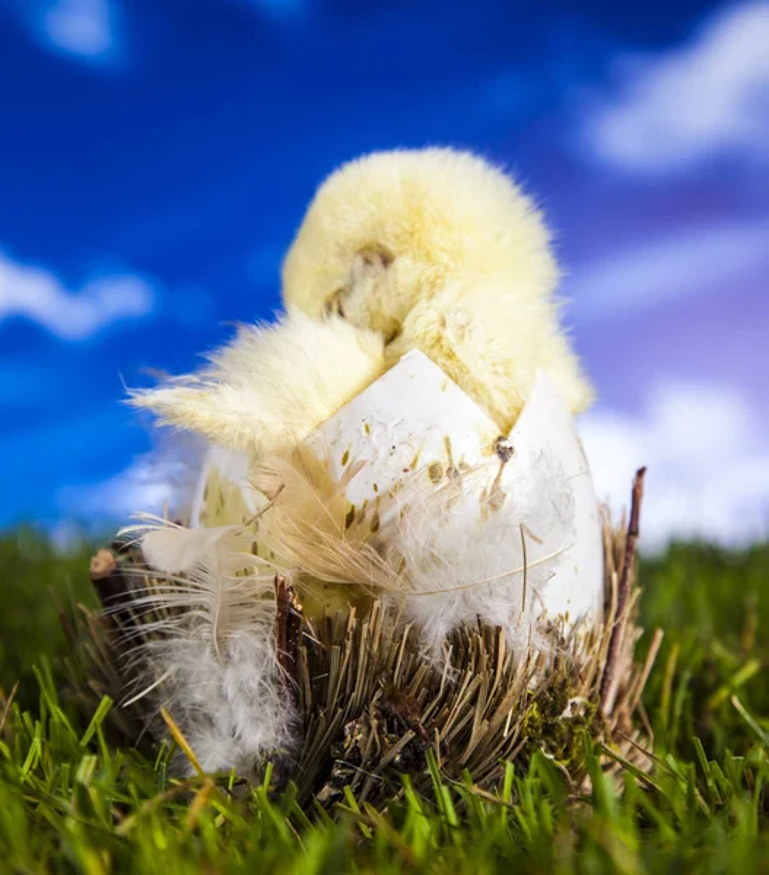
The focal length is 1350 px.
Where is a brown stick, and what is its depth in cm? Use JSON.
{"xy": [625, 585], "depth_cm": 19.7}
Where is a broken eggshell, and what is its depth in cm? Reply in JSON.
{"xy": [460, 486], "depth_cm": 16.9}
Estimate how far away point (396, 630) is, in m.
0.17
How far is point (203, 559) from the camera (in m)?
0.18
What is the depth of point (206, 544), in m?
0.17
